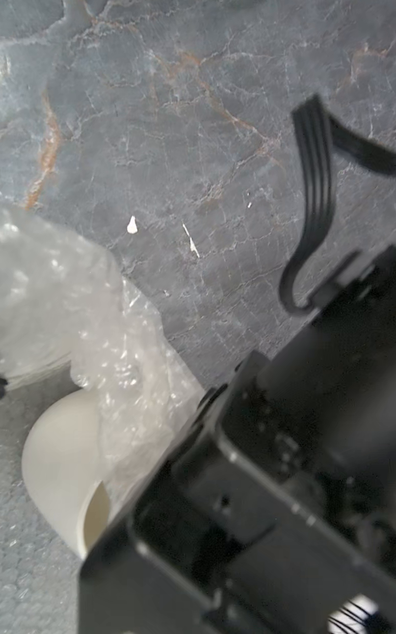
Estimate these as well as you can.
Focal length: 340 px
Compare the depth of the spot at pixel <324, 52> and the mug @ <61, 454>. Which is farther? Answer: spot at pixel <324, 52>
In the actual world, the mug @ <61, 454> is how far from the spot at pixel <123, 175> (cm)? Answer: 17.5
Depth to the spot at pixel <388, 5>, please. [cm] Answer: 35.6
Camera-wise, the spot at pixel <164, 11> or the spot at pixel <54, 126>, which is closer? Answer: spot at pixel <54, 126>
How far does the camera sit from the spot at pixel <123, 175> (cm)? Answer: 23.4
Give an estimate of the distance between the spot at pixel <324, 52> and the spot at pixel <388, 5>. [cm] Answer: 9.0
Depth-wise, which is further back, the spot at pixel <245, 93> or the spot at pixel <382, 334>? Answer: spot at pixel <245, 93>
